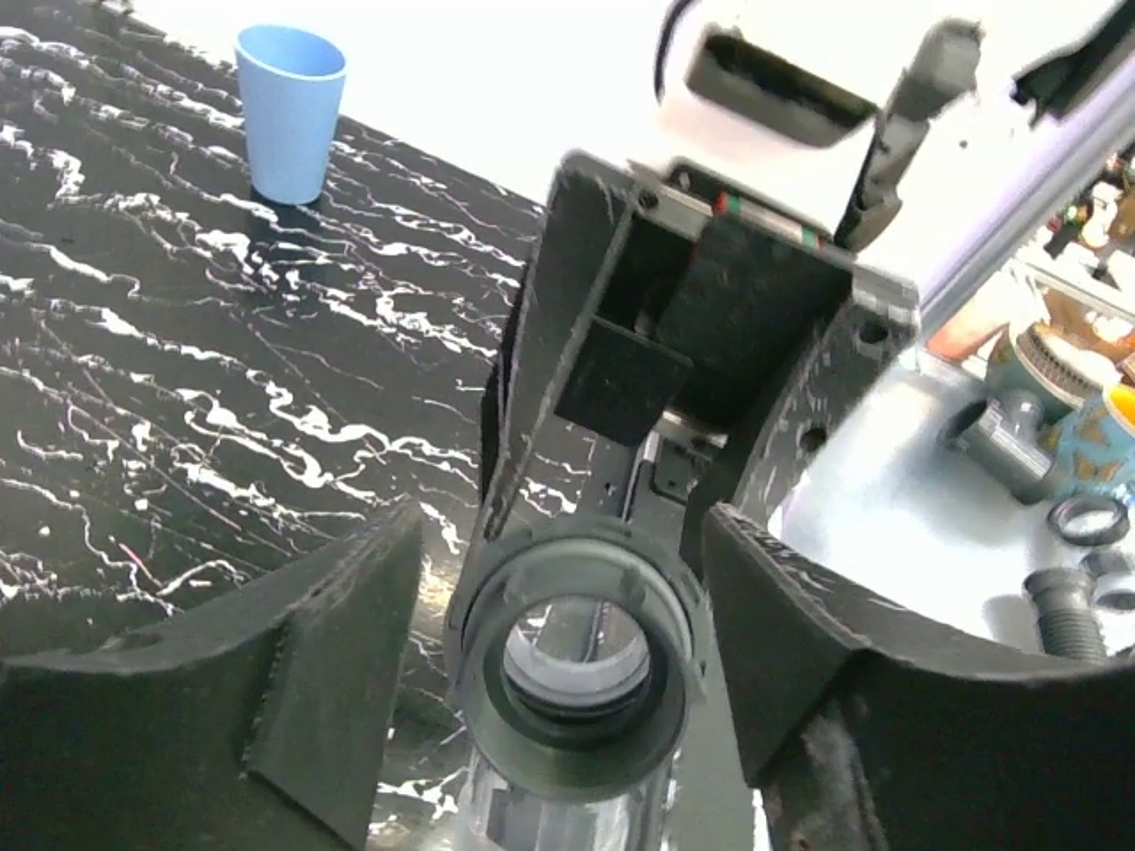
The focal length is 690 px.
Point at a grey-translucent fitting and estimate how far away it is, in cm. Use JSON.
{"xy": [577, 734], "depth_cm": 17.7}
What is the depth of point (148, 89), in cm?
66.5
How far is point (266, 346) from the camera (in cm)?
52.1
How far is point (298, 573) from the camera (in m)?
0.102
